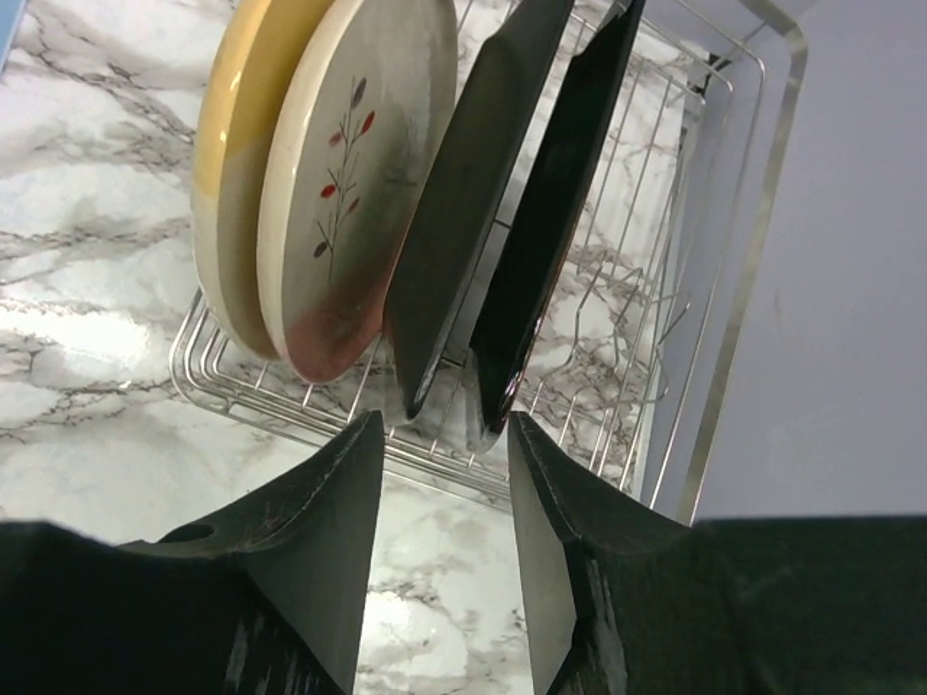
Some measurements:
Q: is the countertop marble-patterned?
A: yes, it is
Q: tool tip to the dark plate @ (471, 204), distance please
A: 8.2 cm.
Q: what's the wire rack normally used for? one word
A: drying
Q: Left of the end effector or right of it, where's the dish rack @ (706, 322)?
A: Pretty sure it's right.
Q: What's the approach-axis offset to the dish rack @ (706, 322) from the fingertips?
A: 24.1 cm forward.
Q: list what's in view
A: A wire rack holding two pale plates and two dark ones, a marble-patterned surface, a plain pale surface on the right, and two black gripper fingers.
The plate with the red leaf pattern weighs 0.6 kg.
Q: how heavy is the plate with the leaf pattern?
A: It weighs 0.6 kg.
